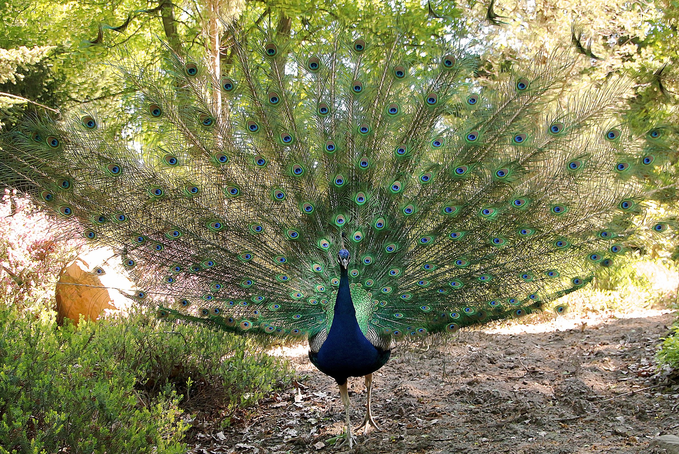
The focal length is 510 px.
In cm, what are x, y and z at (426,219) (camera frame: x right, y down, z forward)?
(79, -7, 461)

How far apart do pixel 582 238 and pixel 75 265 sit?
635 cm

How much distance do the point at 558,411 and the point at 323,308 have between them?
237cm

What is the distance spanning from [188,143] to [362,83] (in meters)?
1.65

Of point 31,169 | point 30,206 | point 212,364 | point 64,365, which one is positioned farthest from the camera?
point 30,206

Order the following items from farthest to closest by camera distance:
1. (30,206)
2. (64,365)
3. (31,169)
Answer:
(30,206) → (31,169) → (64,365)

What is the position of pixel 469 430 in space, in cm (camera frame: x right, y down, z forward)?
(117, 184, 459)

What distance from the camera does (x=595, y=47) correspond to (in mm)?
5859

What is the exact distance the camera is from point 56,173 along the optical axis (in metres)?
4.30

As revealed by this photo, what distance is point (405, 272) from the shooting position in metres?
4.68

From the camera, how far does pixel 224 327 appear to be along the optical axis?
185 inches

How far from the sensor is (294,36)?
5543 millimetres

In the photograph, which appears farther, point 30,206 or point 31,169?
point 30,206

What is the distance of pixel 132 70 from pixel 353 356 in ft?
10.0

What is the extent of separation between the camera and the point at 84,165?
431 cm

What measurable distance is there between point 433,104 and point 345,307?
6.40ft

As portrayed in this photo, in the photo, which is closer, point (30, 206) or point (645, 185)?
point (645, 185)

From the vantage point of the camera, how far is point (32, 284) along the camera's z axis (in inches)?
265

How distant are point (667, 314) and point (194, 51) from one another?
7.31 metres

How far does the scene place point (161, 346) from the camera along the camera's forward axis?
16.8 feet

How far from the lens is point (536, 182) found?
4383mm

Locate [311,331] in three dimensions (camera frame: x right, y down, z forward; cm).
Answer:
(-26, 97, 473)

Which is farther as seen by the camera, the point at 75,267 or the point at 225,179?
the point at 75,267
